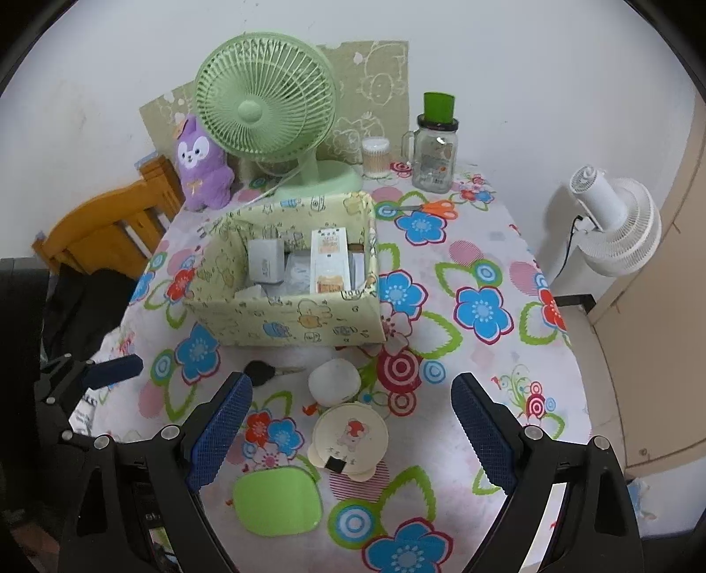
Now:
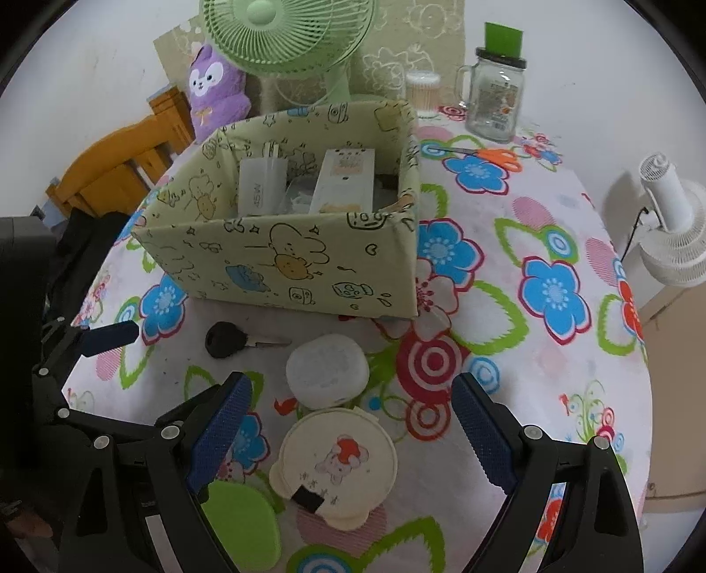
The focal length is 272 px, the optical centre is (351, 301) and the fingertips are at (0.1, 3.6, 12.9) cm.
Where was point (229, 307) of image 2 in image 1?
[257, 350]
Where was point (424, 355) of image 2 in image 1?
[394, 364]
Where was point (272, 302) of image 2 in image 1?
[291, 343]
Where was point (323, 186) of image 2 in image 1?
[315, 262]
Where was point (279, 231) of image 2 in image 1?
[304, 303]
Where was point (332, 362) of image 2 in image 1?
[339, 376]
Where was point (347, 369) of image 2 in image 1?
[348, 379]
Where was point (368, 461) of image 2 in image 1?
[369, 432]
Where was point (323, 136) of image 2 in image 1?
[308, 220]
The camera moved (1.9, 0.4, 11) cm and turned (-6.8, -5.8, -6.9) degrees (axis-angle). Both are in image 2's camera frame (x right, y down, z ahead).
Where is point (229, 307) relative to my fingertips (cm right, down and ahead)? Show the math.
Match in image 1: (257, 350)
Lens distortion: small
Corrected for the turn = (257, 350) rotated by (6.8, 5.8, 6.9) degrees = (285, 307)
Shift in x = 285 - 229 = 56 px
Pixels from centre = 285 - 351 = -66 px
Depth = (focal length * move right - pixels from centre * move ahead) / shift = (272 * 1.9 - (-66) * 11) / 56 = (516.8 - (-726)) / 56 = 1242.8 / 56 = 22.2 cm
Right of the camera ≈ -10.6 cm
Down from the camera ≈ 0.5 cm
From the fingertips = (right, down, depth) - fingertips = (-10.6, 0.5, 22.2) - (0.1, 3.6, 12.9) = (-10.7, -3.1, 9.3) cm
Would the fingertips close on that exact spot? no
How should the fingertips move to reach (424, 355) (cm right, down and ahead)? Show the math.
Match in image 1: (394, 364)
Lens distortion: small
Corrected for the turn = (394, 364) rotated by (6.8, 5.8, 6.9) degrees = (415, 338)
Shift in y = 338 - 355 = -17 px
Pixels from centre = 338 - 301 = 37 px
Depth = (focal length * move down - pixels from centre * move ahead) / shift = (272 * 0.4 - 37 * 11) / (-17) = (108.8 - 407) / (-17) = -298.2 / (-17) = 17.5 cm
Right of the camera ≈ 4.9 cm
Down from the camera ≈ 3.6 cm
From the fingertips = (right, down, depth) - fingertips = (4.9, 3.6, 17.5) - (0.1, 3.6, 12.9) = (4.8, 0.0, 4.6) cm
Would the fingertips close on that exact spot? no
